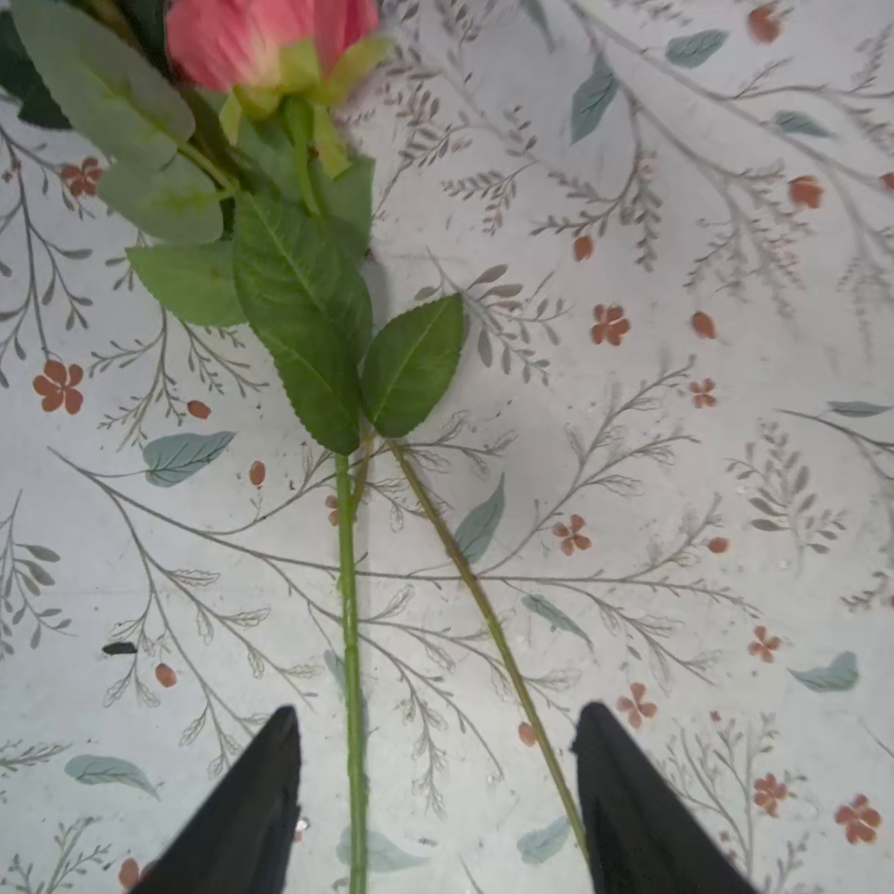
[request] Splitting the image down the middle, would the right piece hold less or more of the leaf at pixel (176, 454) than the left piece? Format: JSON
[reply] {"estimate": "less"}
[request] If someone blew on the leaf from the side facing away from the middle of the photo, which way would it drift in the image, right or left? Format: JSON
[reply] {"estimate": "right"}
